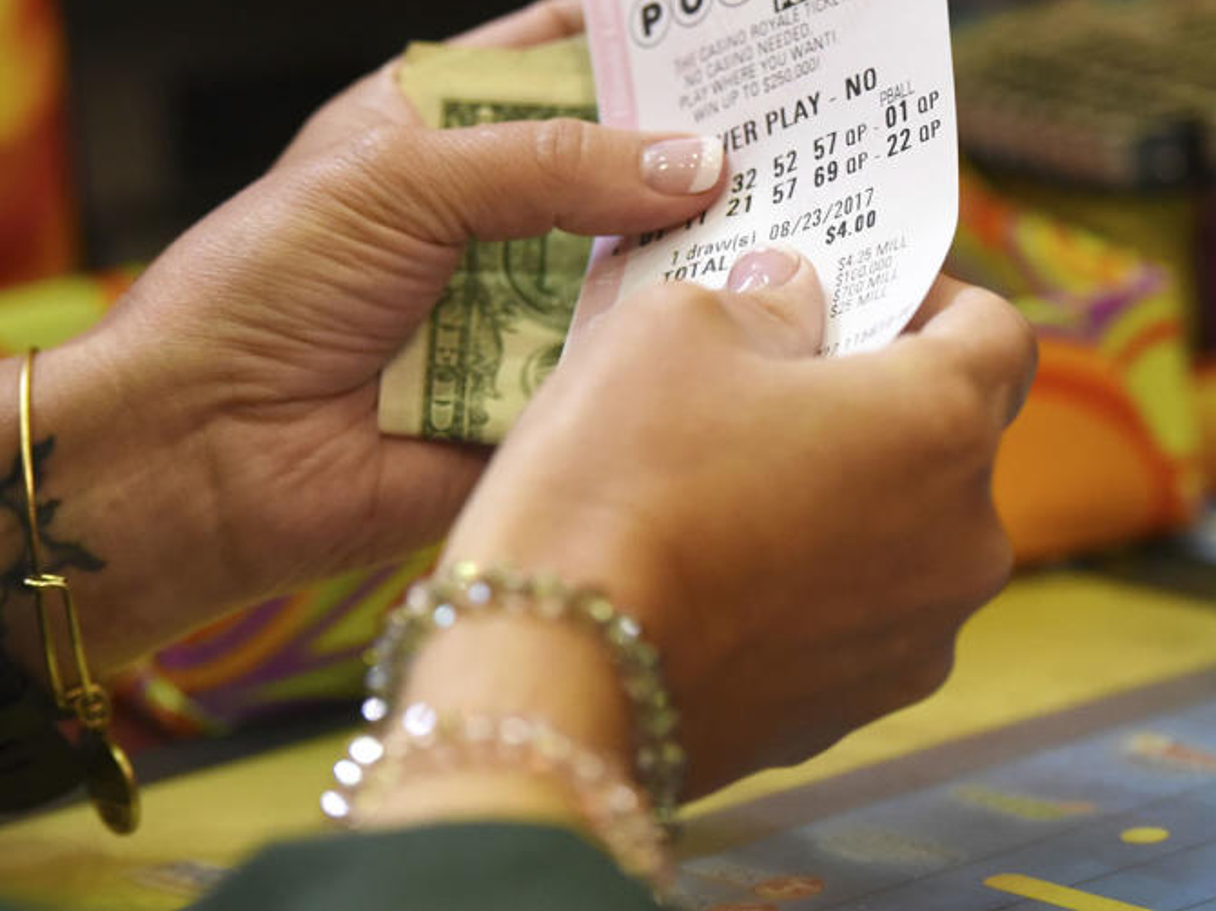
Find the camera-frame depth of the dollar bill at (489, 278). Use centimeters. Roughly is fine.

58 centimeters.

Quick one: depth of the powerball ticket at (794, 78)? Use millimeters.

538 millimeters.

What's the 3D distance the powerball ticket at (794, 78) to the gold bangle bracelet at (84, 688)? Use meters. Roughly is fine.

0.17 meters.

